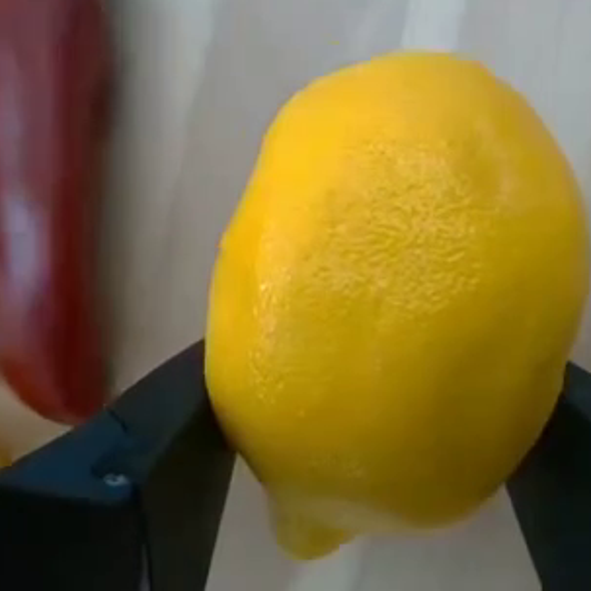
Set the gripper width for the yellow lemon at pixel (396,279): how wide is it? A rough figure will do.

Roughly 4 cm

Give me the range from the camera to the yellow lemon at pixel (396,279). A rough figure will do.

Roughly 7 cm

